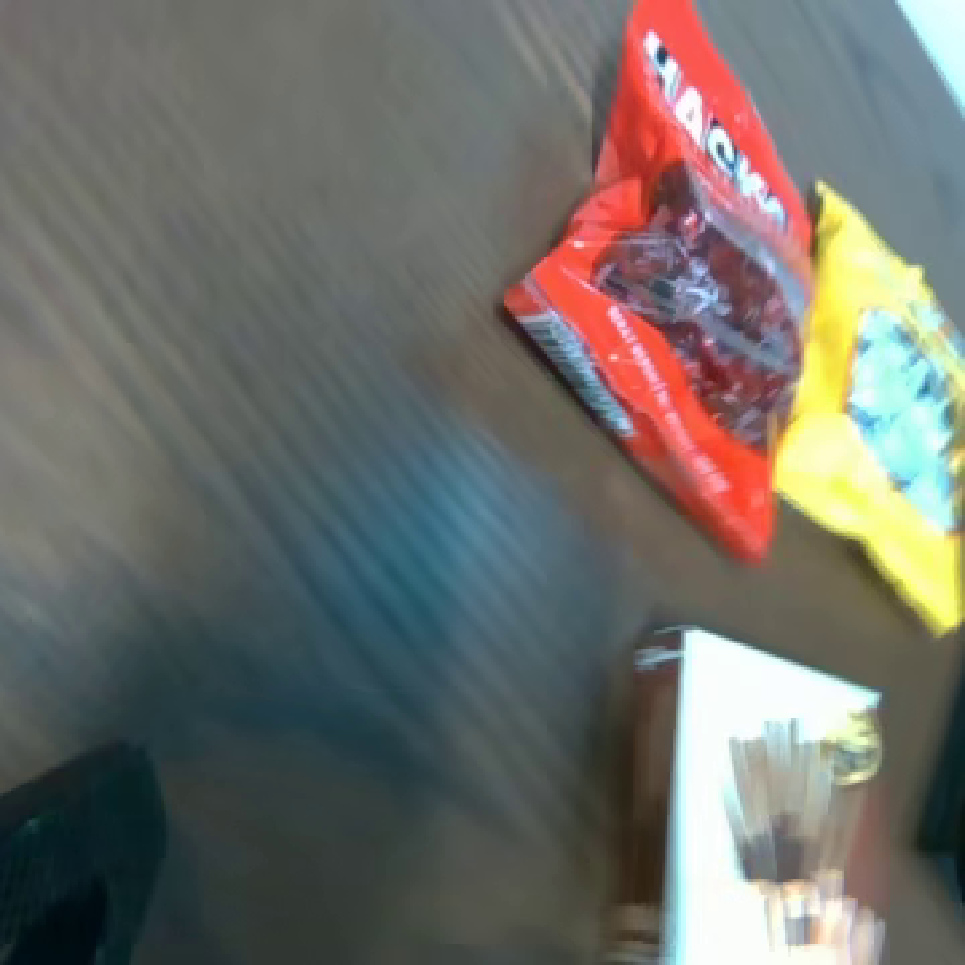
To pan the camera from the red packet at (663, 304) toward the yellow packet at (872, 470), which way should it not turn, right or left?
left
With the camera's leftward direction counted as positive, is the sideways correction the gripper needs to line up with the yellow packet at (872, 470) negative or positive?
negative
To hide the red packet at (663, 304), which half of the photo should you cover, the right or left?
right
